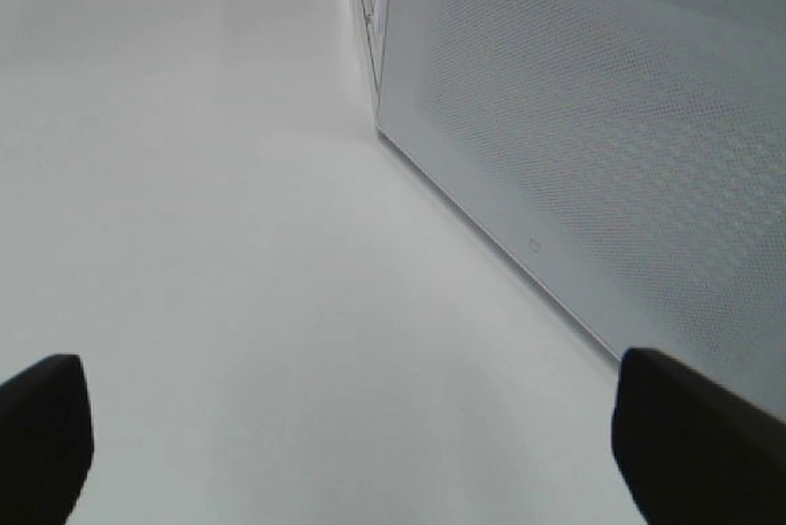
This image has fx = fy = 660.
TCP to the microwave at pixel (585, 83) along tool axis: 9.5 inches
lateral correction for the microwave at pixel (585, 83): Right
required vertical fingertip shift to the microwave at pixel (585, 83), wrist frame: Up: 0.8 inches
